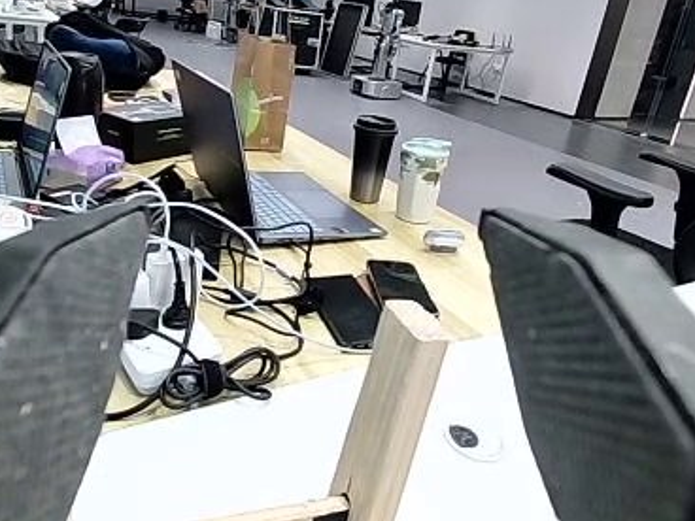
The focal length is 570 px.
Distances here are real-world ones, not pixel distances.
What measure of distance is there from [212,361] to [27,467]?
20.16 inches

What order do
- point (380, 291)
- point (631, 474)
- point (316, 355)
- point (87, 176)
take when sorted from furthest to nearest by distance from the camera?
point (87, 176), point (380, 291), point (316, 355), point (631, 474)

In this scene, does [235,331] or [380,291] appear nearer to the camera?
[235,331]

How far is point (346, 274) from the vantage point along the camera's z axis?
0.831m

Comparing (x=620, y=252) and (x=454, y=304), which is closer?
(x=620, y=252)

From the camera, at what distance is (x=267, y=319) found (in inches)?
28.21

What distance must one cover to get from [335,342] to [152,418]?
0.780ft

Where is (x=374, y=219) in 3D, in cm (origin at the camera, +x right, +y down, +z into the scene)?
(5.2, -8.0, 109.4)

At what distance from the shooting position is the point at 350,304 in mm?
765

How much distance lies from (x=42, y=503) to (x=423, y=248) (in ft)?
3.088

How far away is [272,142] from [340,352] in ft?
2.891

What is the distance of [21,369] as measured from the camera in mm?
61

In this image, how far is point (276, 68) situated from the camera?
136.7 cm

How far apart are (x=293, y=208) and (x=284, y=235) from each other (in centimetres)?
13.8

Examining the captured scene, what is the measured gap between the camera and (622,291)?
6.6 cm

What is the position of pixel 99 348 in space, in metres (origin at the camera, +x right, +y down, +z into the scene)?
(-0.035, 0.012, 0.081)

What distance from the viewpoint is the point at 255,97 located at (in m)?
1.377

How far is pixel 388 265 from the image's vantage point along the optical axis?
87.9 centimetres

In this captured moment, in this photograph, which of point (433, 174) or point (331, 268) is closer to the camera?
point (331, 268)

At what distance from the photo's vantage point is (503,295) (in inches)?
3.69

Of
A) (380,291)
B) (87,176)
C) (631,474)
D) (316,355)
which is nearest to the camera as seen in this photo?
(631,474)

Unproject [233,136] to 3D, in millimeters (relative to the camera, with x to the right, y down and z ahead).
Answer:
(-174, -188, 845)
